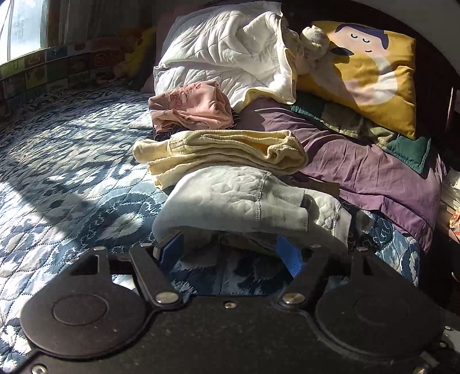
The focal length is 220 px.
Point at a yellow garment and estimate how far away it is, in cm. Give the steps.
Pixel: (221, 152)
Edges: (146, 163), (301, 144)
Size in pixels = √((301 − 146)² + (163 − 144)²) = 156 px
Real size ≈ 23.8 cm
Distance from the camera = focal length × real size / size in pixels = 220 × 23.8 / 156 = 33.6 cm
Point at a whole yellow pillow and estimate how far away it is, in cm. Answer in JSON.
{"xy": [368, 72], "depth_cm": 41.5}
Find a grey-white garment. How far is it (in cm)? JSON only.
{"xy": [244, 198], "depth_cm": 24.2}
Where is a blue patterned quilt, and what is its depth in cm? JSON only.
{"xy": [72, 173], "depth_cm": 38.8}
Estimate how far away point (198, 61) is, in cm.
56.9
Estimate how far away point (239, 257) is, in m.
0.266
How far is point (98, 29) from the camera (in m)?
0.964
